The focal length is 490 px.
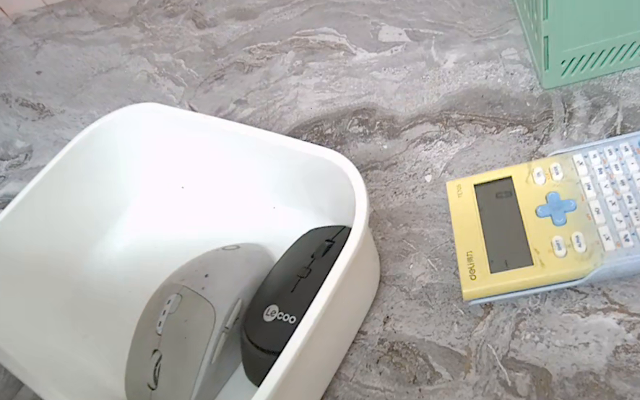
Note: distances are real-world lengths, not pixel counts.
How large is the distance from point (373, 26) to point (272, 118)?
0.12 meters

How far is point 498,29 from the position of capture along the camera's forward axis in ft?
1.27

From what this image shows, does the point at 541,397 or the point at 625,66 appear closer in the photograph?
the point at 541,397

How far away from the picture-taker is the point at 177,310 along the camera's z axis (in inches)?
11.33

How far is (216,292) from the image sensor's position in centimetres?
28.8

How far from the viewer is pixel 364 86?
410mm

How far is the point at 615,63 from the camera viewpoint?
0.31 metres

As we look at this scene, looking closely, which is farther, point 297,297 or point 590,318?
point 297,297

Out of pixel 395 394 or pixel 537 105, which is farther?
pixel 537 105

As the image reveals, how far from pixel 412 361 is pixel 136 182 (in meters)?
0.25

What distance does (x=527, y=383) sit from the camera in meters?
0.22

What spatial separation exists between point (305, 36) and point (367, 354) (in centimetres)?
31.7

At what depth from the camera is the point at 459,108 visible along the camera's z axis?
35.2 cm

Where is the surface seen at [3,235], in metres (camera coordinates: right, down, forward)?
(-0.197, 0.024, 0.356)

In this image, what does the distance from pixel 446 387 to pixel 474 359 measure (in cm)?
2.0

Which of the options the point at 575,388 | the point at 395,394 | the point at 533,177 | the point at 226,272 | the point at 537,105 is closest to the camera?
the point at 575,388

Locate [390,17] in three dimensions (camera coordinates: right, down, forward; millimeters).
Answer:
(69, -155, 454)

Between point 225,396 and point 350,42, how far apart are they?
0.30 metres

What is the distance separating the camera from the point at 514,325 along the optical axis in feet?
0.79

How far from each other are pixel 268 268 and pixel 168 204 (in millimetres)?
127

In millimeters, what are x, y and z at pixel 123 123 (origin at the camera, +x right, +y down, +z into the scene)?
(-134, -48, 384)

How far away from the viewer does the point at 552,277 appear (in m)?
0.23

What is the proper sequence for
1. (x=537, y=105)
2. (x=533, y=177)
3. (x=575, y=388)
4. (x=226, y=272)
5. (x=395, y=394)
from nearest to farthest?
1. (x=575, y=388)
2. (x=395, y=394)
3. (x=533, y=177)
4. (x=226, y=272)
5. (x=537, y=105)
